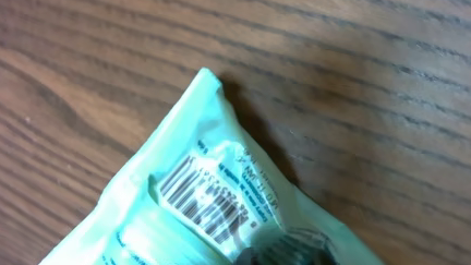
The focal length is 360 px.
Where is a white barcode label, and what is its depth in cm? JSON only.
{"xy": [194, 191], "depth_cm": 9.6}
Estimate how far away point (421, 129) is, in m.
0.107
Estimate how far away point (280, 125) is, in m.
0.114
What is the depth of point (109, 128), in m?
0.124
